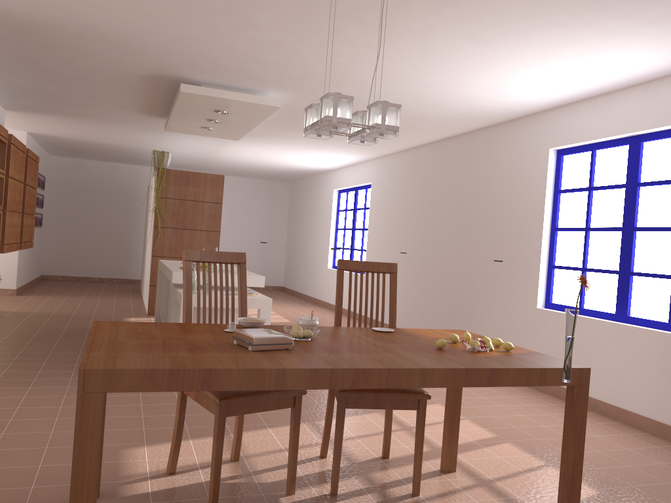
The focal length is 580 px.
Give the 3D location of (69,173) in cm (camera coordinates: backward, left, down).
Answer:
(-1177, 540, -157)

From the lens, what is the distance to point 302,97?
5.48m

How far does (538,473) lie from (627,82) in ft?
9.58

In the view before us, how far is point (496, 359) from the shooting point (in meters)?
2.26

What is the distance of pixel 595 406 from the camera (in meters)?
4.49

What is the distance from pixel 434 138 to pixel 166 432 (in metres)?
4.85

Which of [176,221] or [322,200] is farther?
[322,200]

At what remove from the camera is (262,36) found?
12.8ft

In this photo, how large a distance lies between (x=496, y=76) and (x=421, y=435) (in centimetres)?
288

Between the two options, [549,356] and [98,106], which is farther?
[98,106]

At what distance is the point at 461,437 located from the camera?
3606 mm

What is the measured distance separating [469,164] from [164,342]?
4.96 meters

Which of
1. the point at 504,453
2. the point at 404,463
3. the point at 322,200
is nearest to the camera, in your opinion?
the point at 404,463

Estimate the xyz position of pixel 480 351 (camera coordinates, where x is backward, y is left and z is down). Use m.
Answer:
(-2.41, -0.60, 0.41)

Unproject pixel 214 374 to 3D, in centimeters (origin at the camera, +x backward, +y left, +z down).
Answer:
(-173, 36, 37)

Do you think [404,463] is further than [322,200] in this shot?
No

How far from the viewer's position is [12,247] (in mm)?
6277

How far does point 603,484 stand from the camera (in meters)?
3.02

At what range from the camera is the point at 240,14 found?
11.6 ft

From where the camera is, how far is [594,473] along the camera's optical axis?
3166 millimetres

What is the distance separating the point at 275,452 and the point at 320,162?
7030 mm

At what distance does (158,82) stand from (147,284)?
382 centimetres

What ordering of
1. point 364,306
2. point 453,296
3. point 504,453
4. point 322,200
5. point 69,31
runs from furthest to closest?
point 322,200
point 364,306
point 453,296
point 69,31
point 504,453
